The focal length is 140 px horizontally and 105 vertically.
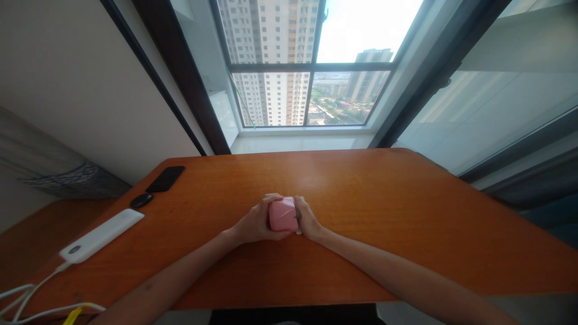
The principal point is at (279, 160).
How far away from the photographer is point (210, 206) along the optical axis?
0.445 meters

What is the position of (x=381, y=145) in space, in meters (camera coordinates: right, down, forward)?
(0.597, -0.114, 0.817)

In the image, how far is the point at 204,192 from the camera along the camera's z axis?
0.500 m

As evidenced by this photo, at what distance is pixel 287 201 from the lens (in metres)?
0.330

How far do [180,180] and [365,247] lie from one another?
0.653m

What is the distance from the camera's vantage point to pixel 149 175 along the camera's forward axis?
589mm

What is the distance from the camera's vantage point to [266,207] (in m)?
0.325

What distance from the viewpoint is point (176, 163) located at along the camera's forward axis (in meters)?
0.661

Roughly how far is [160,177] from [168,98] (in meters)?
0.401

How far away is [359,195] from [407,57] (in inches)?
83.05

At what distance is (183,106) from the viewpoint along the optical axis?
0.545 meters

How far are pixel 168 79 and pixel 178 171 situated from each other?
45.1 cm

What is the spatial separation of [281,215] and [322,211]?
16.1 cm

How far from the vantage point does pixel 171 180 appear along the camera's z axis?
564 mm

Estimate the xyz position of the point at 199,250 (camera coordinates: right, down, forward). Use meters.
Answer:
(-0.177, 0.260, 0.305)

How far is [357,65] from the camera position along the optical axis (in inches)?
73.18

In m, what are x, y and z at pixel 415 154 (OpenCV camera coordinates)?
(0.622, -0.039, 0.639)
